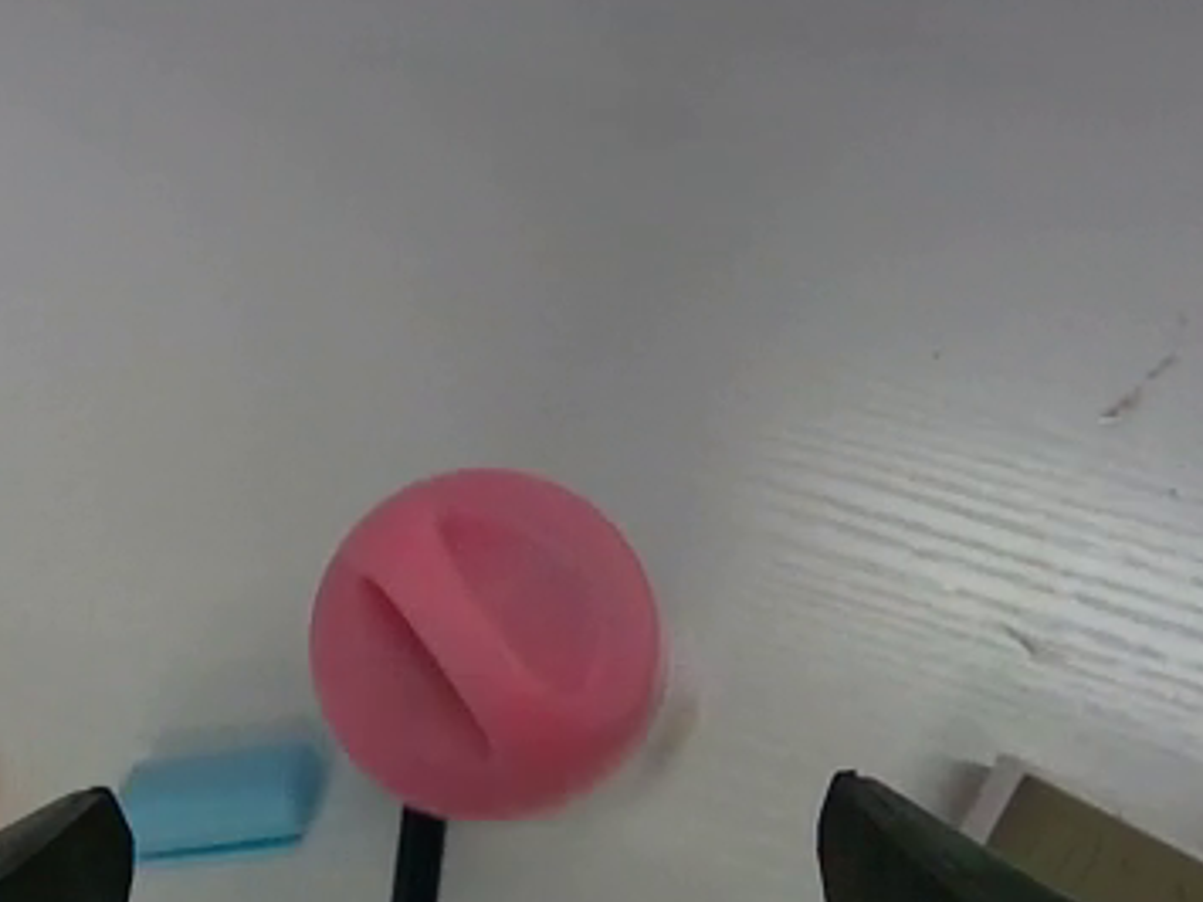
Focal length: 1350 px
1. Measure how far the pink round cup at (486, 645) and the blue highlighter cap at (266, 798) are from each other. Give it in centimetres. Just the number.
13.2
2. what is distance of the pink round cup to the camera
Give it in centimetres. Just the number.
14.4
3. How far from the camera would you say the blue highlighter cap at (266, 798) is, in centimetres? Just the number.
26.4
